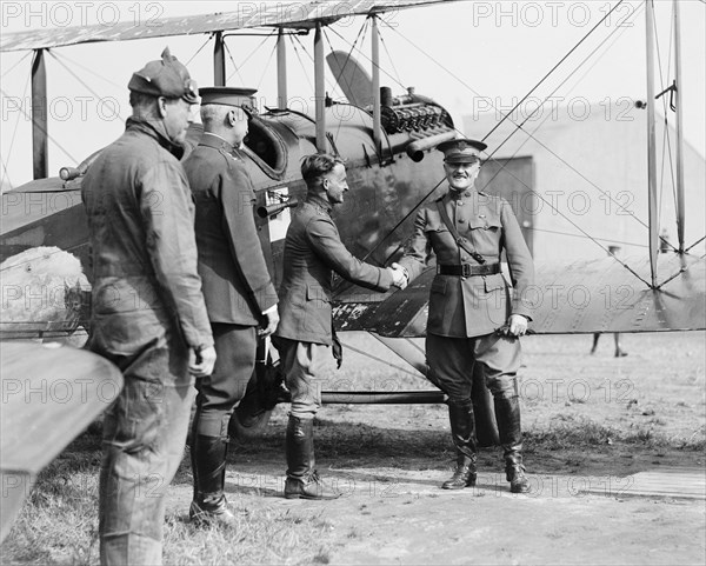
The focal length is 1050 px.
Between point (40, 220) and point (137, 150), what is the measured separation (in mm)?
3004

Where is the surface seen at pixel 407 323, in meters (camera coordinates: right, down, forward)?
(0.39, 0.29, 7.49)

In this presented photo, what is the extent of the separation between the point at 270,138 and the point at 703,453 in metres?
3.96

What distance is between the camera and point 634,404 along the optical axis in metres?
10.9

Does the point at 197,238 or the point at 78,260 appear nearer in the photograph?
the point at 197,238

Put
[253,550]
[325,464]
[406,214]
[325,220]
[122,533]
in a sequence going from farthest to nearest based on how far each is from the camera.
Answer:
[406,214]
[325,464]
[325,220]
[253,550]
[122,533]

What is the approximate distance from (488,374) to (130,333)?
112 inches

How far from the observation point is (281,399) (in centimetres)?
755

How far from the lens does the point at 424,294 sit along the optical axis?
316 inches

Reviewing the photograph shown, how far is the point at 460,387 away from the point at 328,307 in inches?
37.3

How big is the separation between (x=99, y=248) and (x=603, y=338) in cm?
1835

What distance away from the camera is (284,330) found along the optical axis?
6137 millimetres

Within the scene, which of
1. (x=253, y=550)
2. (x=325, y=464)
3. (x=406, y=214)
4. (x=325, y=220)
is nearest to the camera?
(x=253, y=550)

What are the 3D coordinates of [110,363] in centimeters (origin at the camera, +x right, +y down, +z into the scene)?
(-87, 29, 373)

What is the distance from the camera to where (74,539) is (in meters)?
4.84

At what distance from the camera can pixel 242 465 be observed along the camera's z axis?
745 centimetres

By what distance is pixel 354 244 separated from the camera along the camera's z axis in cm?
851

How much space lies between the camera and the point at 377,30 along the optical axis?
8797mm

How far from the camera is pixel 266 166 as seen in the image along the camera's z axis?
7395mm

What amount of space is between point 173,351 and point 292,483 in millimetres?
2299

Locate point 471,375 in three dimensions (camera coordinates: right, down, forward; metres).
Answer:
(0.73, 0.57, 6.44)

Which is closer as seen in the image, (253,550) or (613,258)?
(253,550)

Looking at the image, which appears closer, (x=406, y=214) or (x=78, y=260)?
(x=78, y=260)
